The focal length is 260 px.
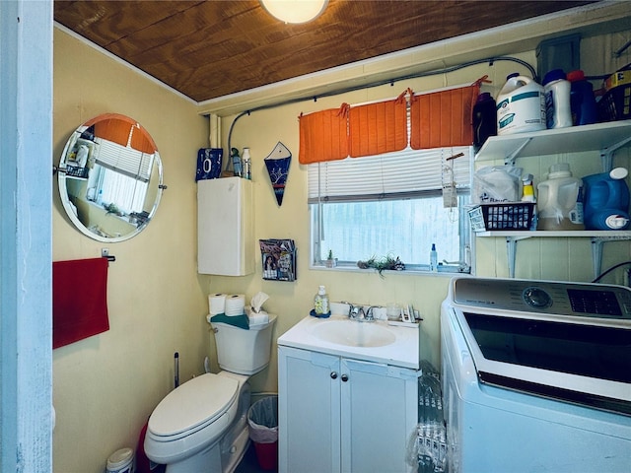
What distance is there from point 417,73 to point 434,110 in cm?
27

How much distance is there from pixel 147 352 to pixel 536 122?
2361mm

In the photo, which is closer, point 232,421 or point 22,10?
point 22,10

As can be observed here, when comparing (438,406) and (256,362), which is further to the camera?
(256,362)

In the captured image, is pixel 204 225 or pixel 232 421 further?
pixel 204 225

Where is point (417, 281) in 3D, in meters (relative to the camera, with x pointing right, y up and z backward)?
(0.61, -0.27, -1.57)

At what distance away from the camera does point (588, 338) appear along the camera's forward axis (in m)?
0.90

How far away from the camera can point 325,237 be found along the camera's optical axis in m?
1.87

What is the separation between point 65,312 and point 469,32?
2.42 meters

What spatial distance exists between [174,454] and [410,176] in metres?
1.90

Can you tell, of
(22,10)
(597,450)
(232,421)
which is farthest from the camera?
(232,421)

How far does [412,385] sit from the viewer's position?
1.12 meters

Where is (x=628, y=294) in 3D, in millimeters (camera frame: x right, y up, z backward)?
(1214, -224, -1020)

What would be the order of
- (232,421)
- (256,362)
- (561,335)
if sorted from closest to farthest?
(561,335), (232,421), (256,362)

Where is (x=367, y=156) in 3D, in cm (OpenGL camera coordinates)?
(33, 51, -167)

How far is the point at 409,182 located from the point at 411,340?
91 cm

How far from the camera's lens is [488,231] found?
112 centimetres

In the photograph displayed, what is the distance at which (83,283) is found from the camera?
131 centimetres

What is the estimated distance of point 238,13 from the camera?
3.99 feet

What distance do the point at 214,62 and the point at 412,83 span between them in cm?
119

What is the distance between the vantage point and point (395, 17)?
124cm

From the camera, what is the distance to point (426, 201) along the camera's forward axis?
1614 millimetres

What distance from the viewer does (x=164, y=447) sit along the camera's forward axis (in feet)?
4.02
